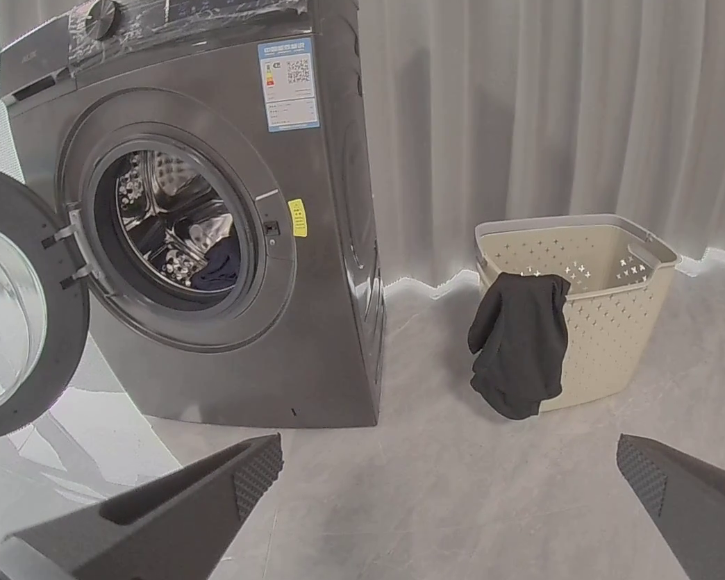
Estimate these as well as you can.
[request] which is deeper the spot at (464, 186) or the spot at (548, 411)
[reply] The spot at (464, 186) is farther.
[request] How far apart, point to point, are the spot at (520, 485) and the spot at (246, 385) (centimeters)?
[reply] About 55.3 centimetres.
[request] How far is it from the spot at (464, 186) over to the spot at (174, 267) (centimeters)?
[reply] roughly 84.3 centimetres
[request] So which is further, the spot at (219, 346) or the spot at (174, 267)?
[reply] The more distant is the spot at (174, 267).
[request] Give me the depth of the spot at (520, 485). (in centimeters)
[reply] Estimated at 58.2 centimetres.
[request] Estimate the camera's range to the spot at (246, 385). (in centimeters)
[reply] Depth: 70.9 centimetres.
